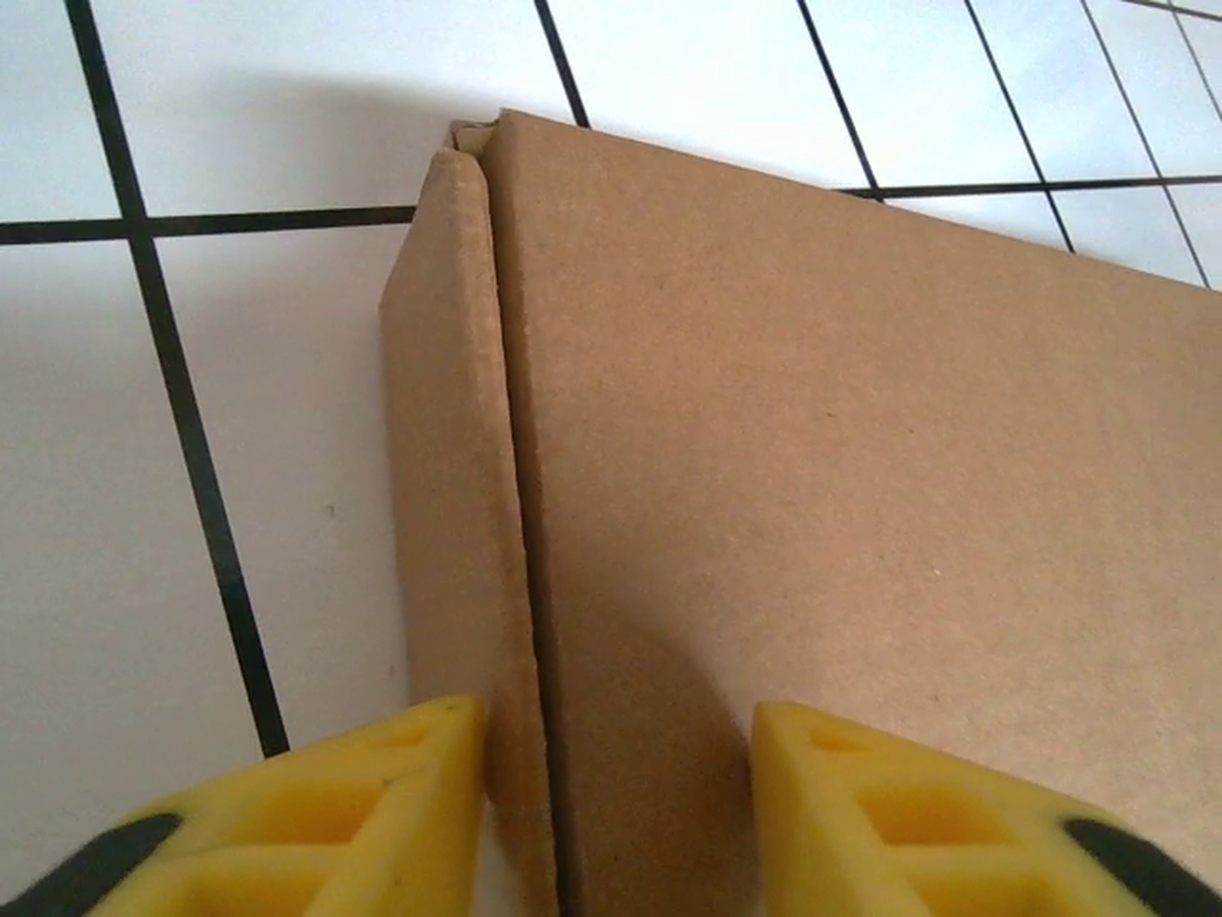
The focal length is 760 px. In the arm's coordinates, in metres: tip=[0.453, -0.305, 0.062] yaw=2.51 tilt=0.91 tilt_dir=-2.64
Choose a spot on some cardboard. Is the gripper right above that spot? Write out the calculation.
Cardboard: at (871, 463)
Going straight down, the gripper lands at: (618, 738)
Gap right in the picture ≈ 0.042 m
Gap up in the picture ≈ 0.041 m
Picture right, in the arm's axes = (cos(yaw), sin(yaw)) = (cos(2.51), sin(2.51)) = (-0.807, 0.590)
Picture up, in the arm's axes = (-sin(yaw), cos(yaw)) = (-0.590, -0.807)
Move = gap right × picture right + gap up × picture up = 0.042 × (-0.807, 0.590) + 0.041 × (-0.590, -0.807) = (-0.058, -0.008) m
Target = tip + move = (0.453, -0.305) + (-0.058, -0.008) = (0.395, -0.313) m
Length of the move = √((-0.058)² + (-0.008)²) = 0.059 m
Lined up (within 0.02 m)? 0.059 ≥ 0.02, so no
